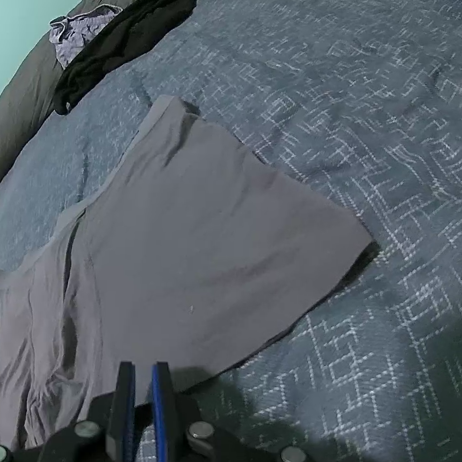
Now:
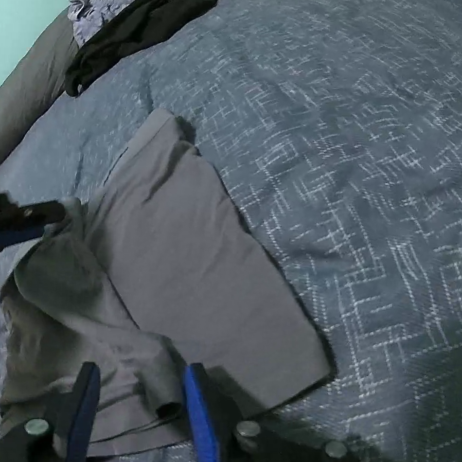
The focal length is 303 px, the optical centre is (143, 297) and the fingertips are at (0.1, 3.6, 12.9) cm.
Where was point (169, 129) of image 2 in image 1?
[176, 105]
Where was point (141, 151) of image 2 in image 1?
[152, 129]
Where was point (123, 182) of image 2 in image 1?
[138, 158]
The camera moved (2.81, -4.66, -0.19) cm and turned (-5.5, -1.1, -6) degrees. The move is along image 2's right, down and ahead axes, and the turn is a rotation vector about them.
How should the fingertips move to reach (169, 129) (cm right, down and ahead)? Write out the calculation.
In image 1: (176, 105)
Lens distortion: too large to triangulate
Depth by eye ≈ 19.3 cm
Right of the camera ≈ 1.8 cm
Down from the camera ≈ -12.1 cm
Offset = (right, down, depth) - fingertips = (1.8, -12.1, 19.3) - (0.1, 3.6, 12.9) = (1.7, -15.7, 6.4) cm
Between the fingers? no
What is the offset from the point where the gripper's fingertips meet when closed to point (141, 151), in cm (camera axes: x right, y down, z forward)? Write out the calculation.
In image 1: (152, 129)
Lens distortion: too large to triangulate
Depth by eye ≈ 21.1 cm
Right of the camera ≈ -0.2 cm
Down from the camera ≈ -11.0 cm
Offset = (right, down, depth) - fingertips = (-0.2, -11.0, 21.1) - (0.1, 3.6, 12.9) = (-0.3, -14.6, 8.2) cm
Between the fingers? no
